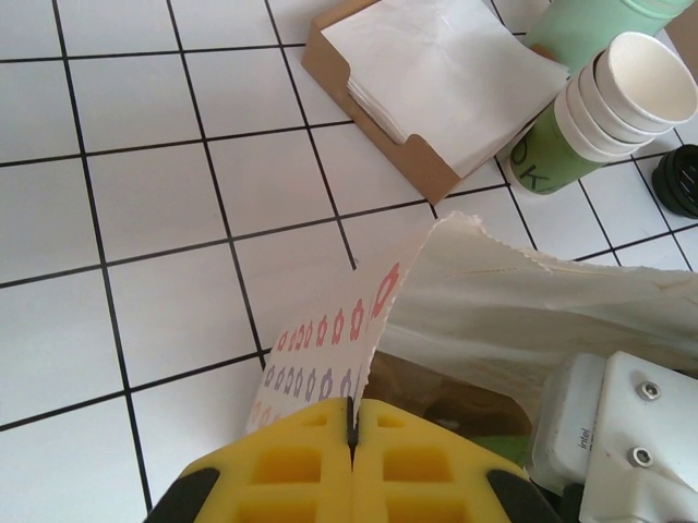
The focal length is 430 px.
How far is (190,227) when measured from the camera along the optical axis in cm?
36.5

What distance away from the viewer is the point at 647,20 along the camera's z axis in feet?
1.33

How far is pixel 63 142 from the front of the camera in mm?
359

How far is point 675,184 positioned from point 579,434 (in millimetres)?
509

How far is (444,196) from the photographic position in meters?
0.41

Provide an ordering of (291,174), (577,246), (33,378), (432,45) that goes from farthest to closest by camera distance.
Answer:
(577,246), (432,45), (291,174), (33,378)

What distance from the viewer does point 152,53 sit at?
406mm

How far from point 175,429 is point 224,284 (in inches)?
4.54

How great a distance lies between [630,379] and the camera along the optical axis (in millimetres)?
125

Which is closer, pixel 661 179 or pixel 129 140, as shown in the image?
pixel 129 140

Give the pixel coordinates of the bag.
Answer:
[328, 348]

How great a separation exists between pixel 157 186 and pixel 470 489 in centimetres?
37.0

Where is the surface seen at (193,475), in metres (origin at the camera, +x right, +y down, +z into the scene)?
(-0.023, 0.031, 0.063)

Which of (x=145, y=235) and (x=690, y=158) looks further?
(x=690, y=158)

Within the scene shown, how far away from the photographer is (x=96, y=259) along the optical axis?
0.34 meters

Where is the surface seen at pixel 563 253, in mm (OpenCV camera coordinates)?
(231, -11, 458)

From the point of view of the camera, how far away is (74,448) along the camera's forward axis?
295mm

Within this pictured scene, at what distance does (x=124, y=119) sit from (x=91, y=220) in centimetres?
10.0
